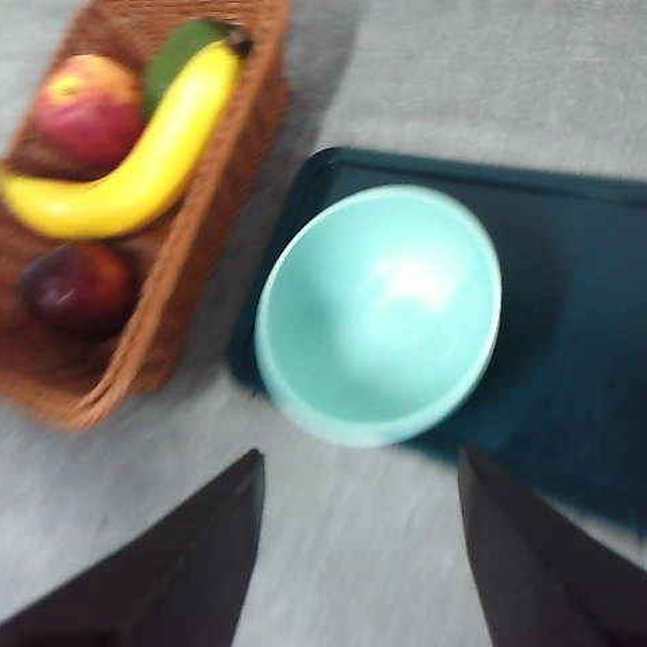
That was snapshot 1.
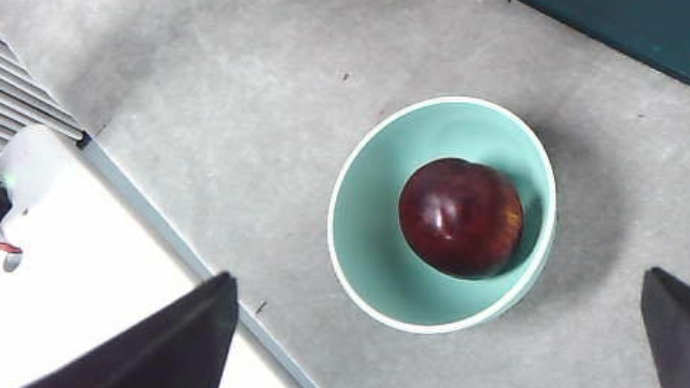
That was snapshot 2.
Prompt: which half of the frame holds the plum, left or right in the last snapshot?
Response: Right.

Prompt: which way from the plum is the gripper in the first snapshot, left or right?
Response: Right.

